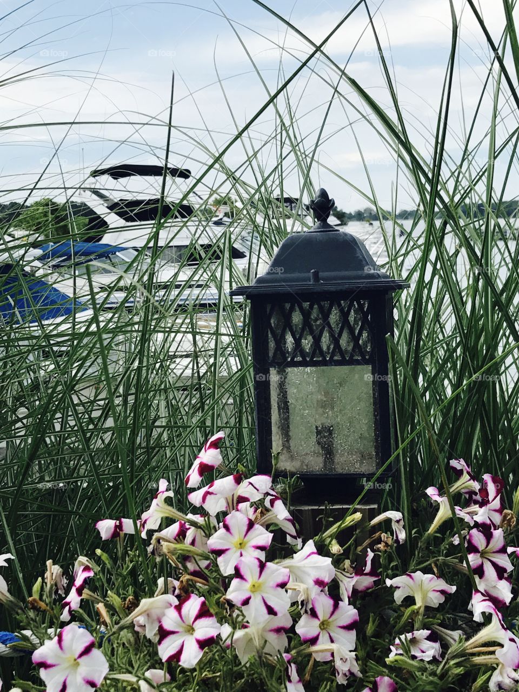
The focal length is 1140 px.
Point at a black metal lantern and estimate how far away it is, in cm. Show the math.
Pixel: (323, 358)
Endpoints: (320, 190), (328, 499)
Span in the image = √((328 - 320)² + (499 - 190)²) = 309 px
Actual span ≈ 38.0 cm
Depth = focal length × actual span / span in the image = 1140 × 38.0 / 309 = 140.2 cm
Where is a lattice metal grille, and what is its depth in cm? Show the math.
Pixel: (320, 332)
Endpoints: (269, 333), (372, 332)
Span in the image = √((372 - 269)² + (333 - 332)²) = 103 px
Actual span ≈ 12.5 cm
Depth = focal length × actual span / span in the image = 1140 × 12.5 / 103 = 138.3 cm
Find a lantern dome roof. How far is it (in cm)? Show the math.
Pixel: (321, 261)
Endpoints: (231, 291), (405, 281)
Span in the image = √((405 - 231)² + (291 - 281)²) = 174 px
Actual span ≈ 21.5 cm
Depth = focal length × actual span / span in the image = 1140 × 21.5 / 174 = 140.9 cm
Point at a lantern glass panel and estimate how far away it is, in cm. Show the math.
Pixel: (324, 419)
Endpoints: (291, 368), (360, 473)
Span in the image = √((360 - 291)² + (473 - 368)²) = 126 px
Actual span ≈ 15.5 cm
Depth = focal length × actual span / span in the image = 1140 × 15.5 / 126 = 140.2 cm
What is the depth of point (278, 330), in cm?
140.3
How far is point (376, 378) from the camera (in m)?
1.384
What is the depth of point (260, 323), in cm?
140.0
